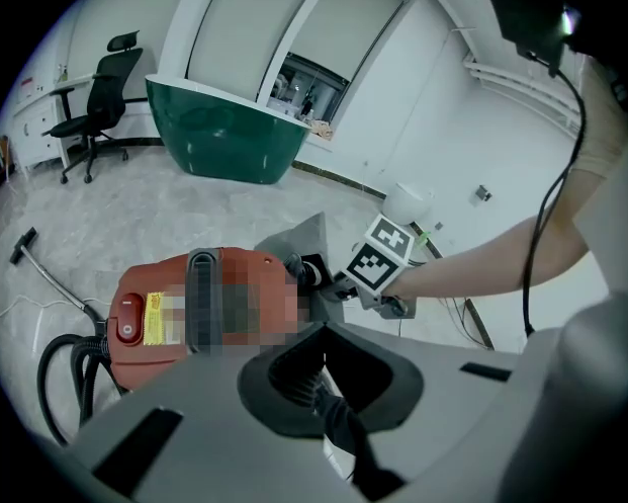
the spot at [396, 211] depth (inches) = 67.9
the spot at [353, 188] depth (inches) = 78.4
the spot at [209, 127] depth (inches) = 25.3
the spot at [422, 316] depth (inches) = 35.9
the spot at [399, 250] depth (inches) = 7.0
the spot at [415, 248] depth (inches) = 64.7
